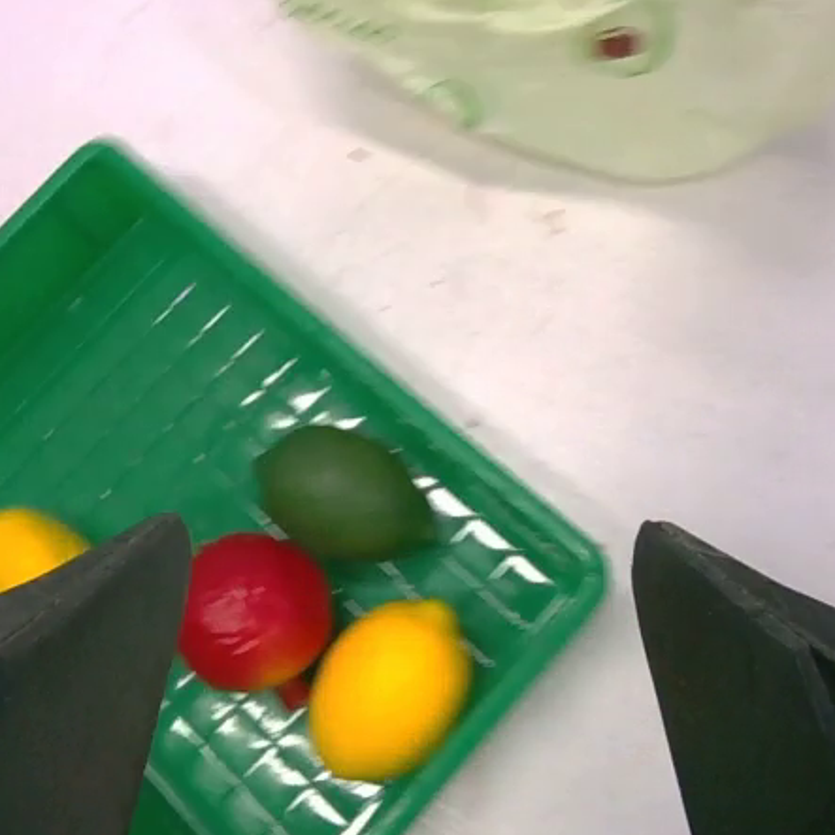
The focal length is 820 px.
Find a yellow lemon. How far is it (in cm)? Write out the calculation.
Pixel: (392, 677)
Edges: (390, 604), (390, 779)
Span in the image = 779 - 604 = 175 px
Real span ≈ 7.6 cm
Depth = focal length × real span / span in the image = 820 × 7.6 / 175 = 35.6 cm
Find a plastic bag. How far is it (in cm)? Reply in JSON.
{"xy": [632, 80], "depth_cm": 38.4}
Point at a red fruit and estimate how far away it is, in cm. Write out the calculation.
Pixel: (255, 630)
Edges: (255, 534), (255, 688)
Span in the image = 688 - 534 = 154 px
Real span ≈ 7.0 cm
Depth = focal length × real span / span in the image = 820 × 7.0 / 154 = 37.3 cm
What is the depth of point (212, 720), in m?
0.420
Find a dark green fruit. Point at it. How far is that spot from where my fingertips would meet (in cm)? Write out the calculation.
Where the fingertips would meet: pixel (406, 533), depth ≈ 14.9 cm
Dark green fruit: pixel (343, 500), depth ≈ 38.2 cm
Forward = object depth - fingertip depth = 38.2 - 14.9 = 23.3 cm
Right of the fingertips ≈ -3.4 cm
Down from the fingertips ≈ 1.3 cm
Distance = √(forward² + right² + down²) = √(23.3² + (-3.4)² + 1.3²) = 23.6 cm
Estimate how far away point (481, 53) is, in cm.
39.9
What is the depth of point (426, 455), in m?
0.426
